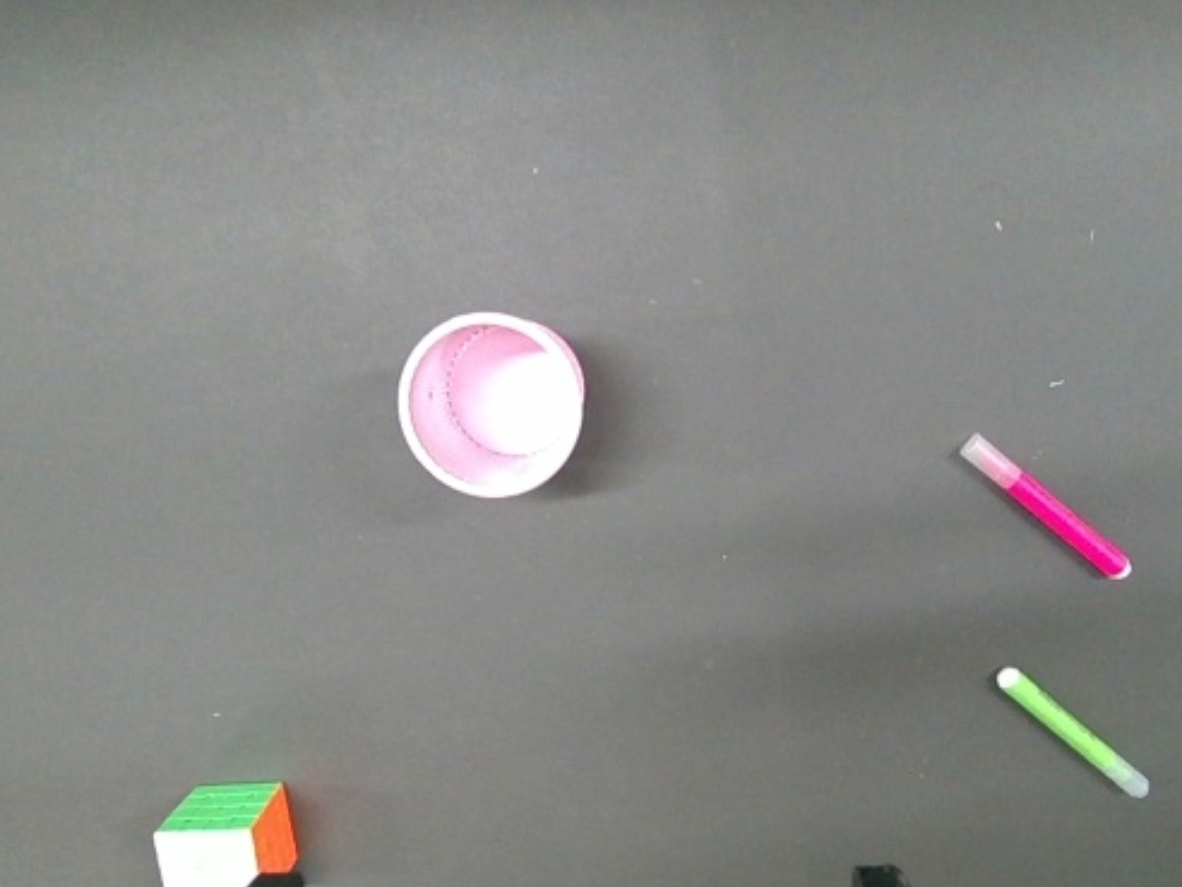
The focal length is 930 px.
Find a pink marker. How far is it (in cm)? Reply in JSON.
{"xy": [983, 457], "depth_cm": 55.7}
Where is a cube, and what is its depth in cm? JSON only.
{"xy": [227, 832], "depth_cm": 56.6}
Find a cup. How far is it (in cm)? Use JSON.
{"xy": [493, 388], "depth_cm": 54.6}
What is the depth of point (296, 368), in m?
0.546
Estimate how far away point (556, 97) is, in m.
0.506
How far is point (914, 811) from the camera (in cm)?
62.8
